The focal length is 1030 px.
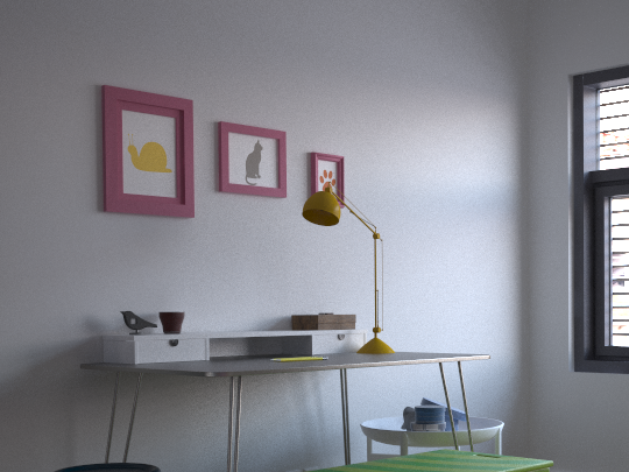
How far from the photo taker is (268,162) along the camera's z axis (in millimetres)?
4240

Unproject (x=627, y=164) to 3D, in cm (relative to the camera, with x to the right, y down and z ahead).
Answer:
(160, -37, 521)

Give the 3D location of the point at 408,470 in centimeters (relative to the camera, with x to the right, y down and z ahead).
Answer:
(30, 74, 322)

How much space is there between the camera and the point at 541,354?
5.33m

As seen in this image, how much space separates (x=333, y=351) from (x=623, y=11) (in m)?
2.32

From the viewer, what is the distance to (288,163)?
14.2ft

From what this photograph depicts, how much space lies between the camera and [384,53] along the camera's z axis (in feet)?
15.6

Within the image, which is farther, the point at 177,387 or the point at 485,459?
the point at 177,387

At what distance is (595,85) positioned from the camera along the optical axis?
5.28 metres

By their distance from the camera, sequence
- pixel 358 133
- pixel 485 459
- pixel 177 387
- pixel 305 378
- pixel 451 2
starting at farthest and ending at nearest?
pixel 451 2 > pixel 358 133 > pixel 305 378 > pixel 177 387 > pixel 485 459

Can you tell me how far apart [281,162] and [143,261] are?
766 mm

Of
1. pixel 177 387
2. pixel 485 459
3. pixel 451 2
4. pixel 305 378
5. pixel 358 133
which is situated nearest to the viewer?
pixel 485 459

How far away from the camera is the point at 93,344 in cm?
367

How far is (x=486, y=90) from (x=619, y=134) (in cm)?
73

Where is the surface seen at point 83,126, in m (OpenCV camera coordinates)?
(-0.79, -0.37, 3.70)

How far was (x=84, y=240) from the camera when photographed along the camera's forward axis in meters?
3.67

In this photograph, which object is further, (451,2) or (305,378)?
(451,2)

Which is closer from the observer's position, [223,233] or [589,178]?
[223,233]

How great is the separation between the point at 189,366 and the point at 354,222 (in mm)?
1432

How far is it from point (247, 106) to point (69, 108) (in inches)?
30.7

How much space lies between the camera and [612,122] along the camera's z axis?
529 centimetres

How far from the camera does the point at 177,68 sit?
157 inches

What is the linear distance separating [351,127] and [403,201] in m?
0.45
